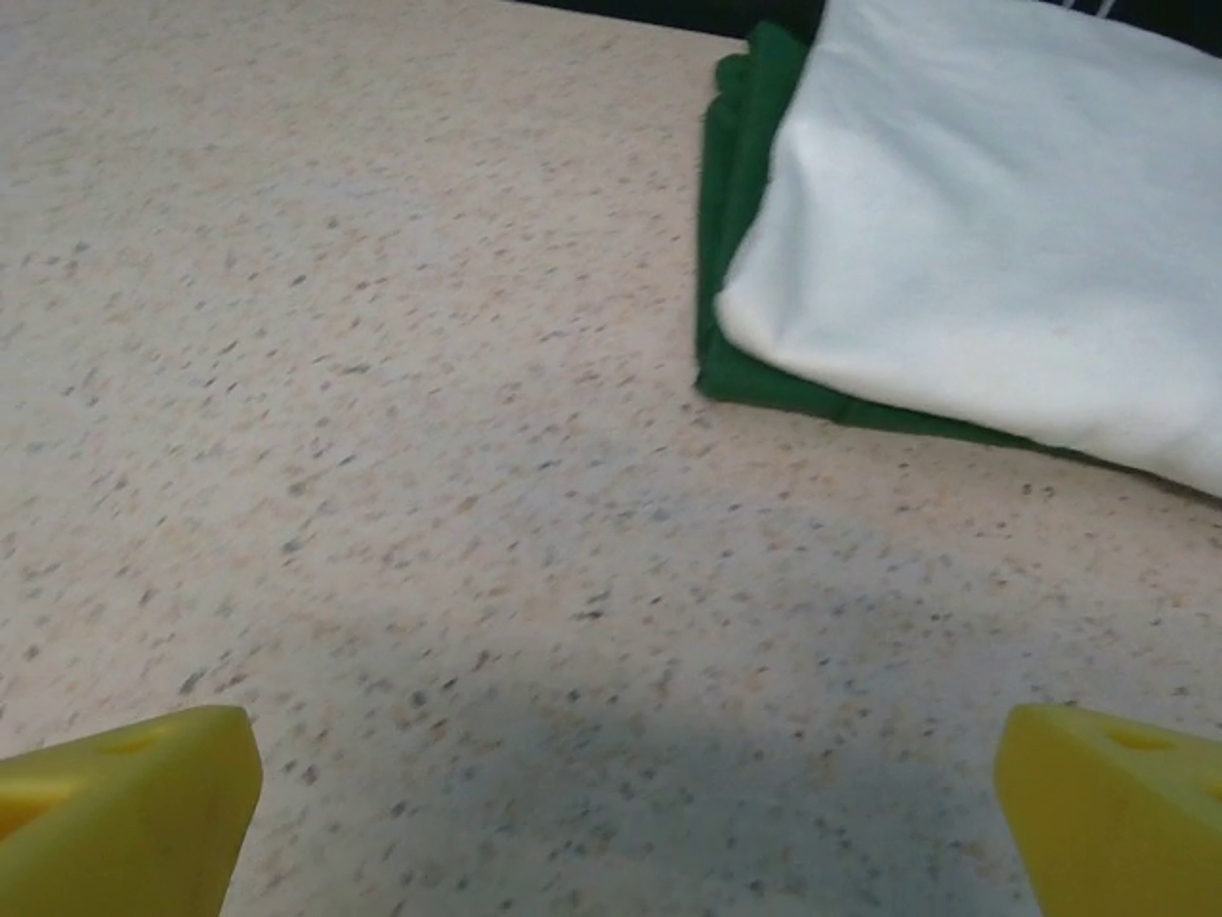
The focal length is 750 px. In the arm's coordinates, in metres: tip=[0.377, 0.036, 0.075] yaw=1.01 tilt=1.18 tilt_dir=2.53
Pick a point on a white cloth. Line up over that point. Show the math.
White cloth: pixel (982, 243)
Going straight down, the gripper lands at: (587, 868)
Gap right in the picture ≈ 0.107 m
Gap up in the picture ≈ 0.152 m
Picture right, in the arm's axes = (cos(yaw), sin(yaw)) = (cos(1.01), sin(1.01)) = (0.532, 0.847)
Picture up, in the arm's axes = (-sin(yaw), cos(yaw)) = (-0.847, 0.532)
Move = gap right · picture right + gap up · picture up = 0.107 · (0.532, 0.847) + 0.152 · (-0.847, 0.532) = (-0.072, 0.171) m
Target = tip + move = (0.377, 0.036) + (-0.072, 0.171) = (0.305, 0.207) m
Distance to move = √((-0.072)² + 0.171²) = 0.186 m
Lined up before the move (within 0.02 m)? 0.186 ≥ 0.02, so no
